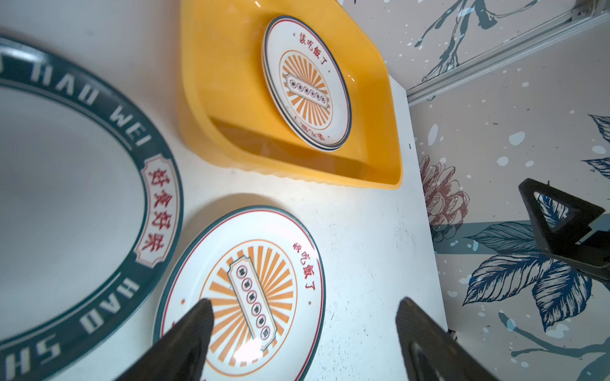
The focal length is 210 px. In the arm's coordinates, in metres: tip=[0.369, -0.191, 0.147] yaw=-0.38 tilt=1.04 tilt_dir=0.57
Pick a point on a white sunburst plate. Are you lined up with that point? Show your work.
White sunburst plate: at (251, 265)
Where the gripper would land, going straight down: (194, 286)
Error right in the picture ≈ 0.055 m
Error up in the picture ≈ 0.014 m
Picture right, in the arm's axes = (cos(yaw), sin(yaw)) = (cos(-0.38), sin(-0.38)) = (0.929, -0.371)
Picture up, in the arm's axes = (-sin(yaw), cos(yaw)) = (0.371, 0.929)
Move = error right × picture right + error up × picture up = 0.055 × (0.929, -0.371) + 0.014 × (0.371, 0.929) = (0.056, -0.007) m
Target = tip + move = (0.369, -0.191) + (0.056, -0.007) = (0.425, -0.198) m
Distance to move = √(0.056² + (-0.007)²) = 0.056 m
Lined up (within 0.02 m)? 0.056 ≥ 0.02, so no
